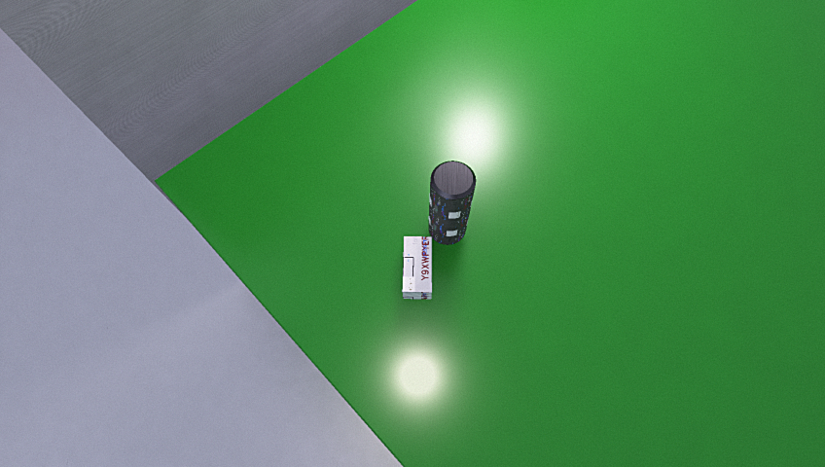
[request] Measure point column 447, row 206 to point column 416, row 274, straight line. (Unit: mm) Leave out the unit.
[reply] 104
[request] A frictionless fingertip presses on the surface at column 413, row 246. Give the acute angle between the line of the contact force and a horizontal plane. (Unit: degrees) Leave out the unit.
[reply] 90
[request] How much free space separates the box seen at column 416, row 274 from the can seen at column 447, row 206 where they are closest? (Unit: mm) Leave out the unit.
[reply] 8
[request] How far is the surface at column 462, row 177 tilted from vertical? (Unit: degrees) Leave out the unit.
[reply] 90
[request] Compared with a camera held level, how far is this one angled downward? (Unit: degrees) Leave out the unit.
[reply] 64
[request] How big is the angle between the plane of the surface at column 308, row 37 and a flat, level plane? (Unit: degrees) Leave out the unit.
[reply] 90
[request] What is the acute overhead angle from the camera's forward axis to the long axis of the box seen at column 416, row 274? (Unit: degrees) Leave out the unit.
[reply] 2
